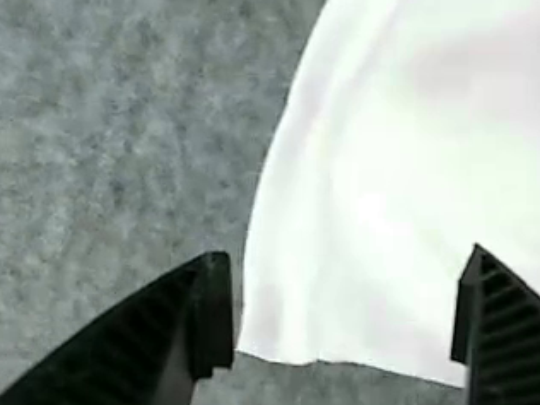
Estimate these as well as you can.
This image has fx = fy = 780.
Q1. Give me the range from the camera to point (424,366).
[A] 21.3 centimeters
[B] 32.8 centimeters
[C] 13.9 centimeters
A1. [A] 21.3 centimeters

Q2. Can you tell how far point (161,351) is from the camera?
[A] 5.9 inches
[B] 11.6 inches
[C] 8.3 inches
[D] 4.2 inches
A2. [D] 4.2 inches

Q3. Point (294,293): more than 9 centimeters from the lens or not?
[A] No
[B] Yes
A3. [B] Yes

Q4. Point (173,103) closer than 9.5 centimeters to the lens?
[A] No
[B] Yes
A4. [A] No

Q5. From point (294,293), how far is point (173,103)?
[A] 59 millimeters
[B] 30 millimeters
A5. [A] 59 millimeters

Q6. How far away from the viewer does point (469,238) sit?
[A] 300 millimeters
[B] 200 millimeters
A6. [B] 200 millimeters

